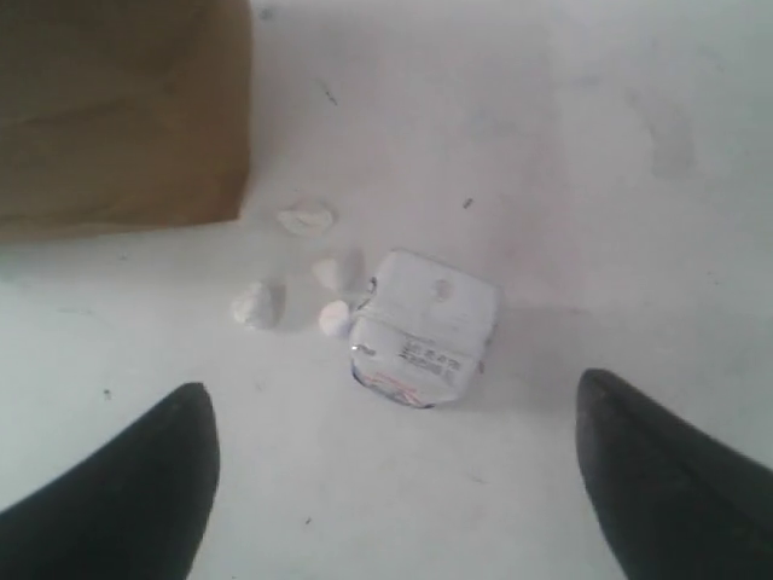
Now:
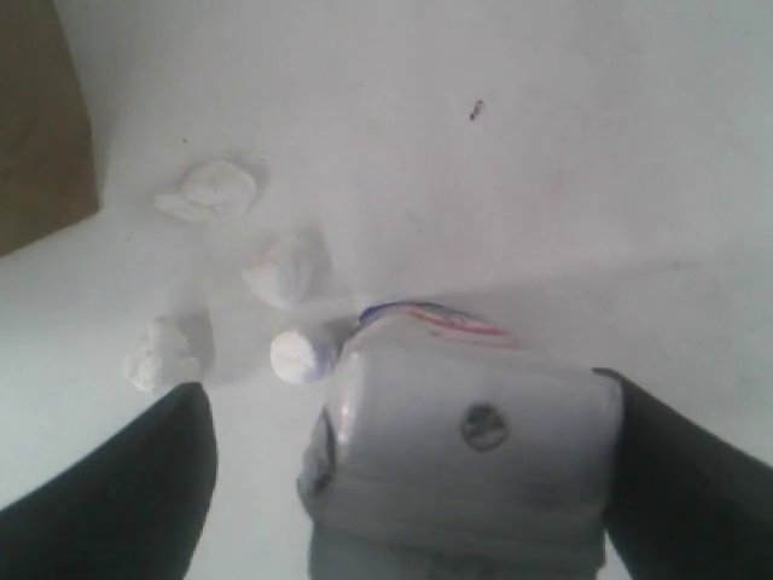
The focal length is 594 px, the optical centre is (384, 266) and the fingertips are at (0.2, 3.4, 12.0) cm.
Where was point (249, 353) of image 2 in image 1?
[306, 315]
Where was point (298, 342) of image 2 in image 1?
[340, 305]
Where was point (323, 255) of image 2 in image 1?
[361, 266]
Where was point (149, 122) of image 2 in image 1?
[280, 174]
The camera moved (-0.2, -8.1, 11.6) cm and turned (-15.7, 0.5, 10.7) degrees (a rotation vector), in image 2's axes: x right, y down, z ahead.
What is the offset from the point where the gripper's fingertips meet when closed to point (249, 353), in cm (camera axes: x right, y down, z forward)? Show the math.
Match in image 1: (306, 315)
Lens distortion: small
Corrected for the turn = (306, 315) rotated by (15.7, -0.5, -10.7) degrees = (295, 166)
Disparity in y = 166 - 353 = -187 px
Pixels from centre = 166 - 266 = -100 px
Depth = (focal length * move down - pixels from centre * move ahead) / disparity = (594 * (-8.1) - (-100) * 11.6) / (-187) = (-4811.4 - (-1160)) / (-187) = -3651.4 / (-187) = 19.5 cm
Right of the camera = (x - centre x) * depth / focal length = (249 - 384) * 19.5 / 594 = -4.4 cm
Down from the camera = (y - centre y) * depth / focal length = (353 - 266) * 19.5 / 594 = 2.9 cm
From the fingertips = (right, down, depth) - fingertips = (-4.4, 2.9, 19.5) - (0.2, 3.4, 12.0) = (-4.6, -0.5, 7.5) cm
Would closing now pinch that exact spot? no
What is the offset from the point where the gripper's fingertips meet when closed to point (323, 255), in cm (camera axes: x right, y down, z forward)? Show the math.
Match in image 1: (361, 266)
Lens distortion: small
Corrected for the turn = (361, 266) rotated by (15.7, -0.5, -10.7) degrees = (340, 105)
Disparity in y = 105 - 255 = -150 px
Pixels from centre = 105 - 266 = -161 px
Depth = (focal length * move down - pixels from centre * move ahead) / disparity = (594 * (-8.1) - (-161) * 11.6) / (-150) = (-4811.4 - (-1867.6)) / (-150) = -2943.8 / (-150) = 19.6 cm
Right of the camera = (x - centre x) * depth / focal length = (323 - 384) * 19.6 / 594 = -2.0 cm
Down from the camera = (y - centre y) * depth / focal length = (255 - 266) * 19.6 / 594 = -0.4 cm
From the fingertips = (right, down, depth) - fingertips = (-2.0, -0.4, 19.6) - (0.2, 3.4, 12.0) = (-2.2, -3.8, 7.6) cm
Would closing now pinch that exact spot? no
